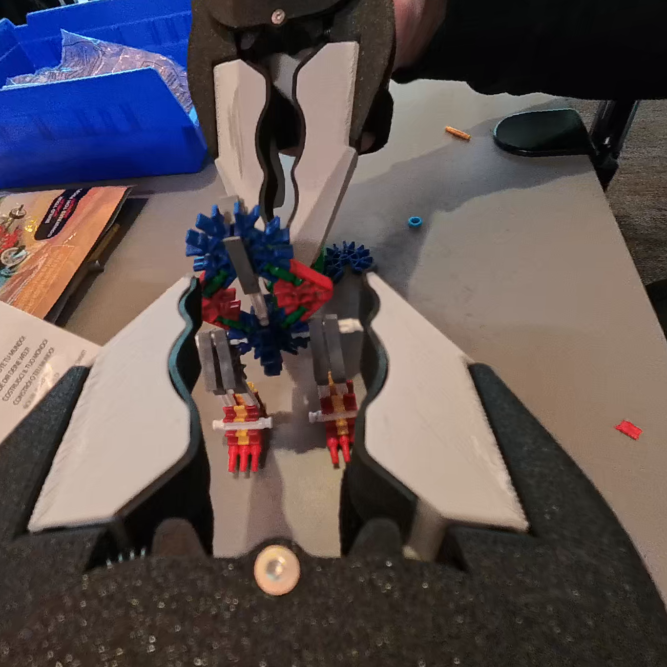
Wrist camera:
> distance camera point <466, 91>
Around 410 mm
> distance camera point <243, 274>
Around 140 mm
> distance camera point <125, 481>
Around 63 mm
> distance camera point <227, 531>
Around 199 mm
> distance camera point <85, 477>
Around 63 mm
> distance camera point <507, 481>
Around 71 mm
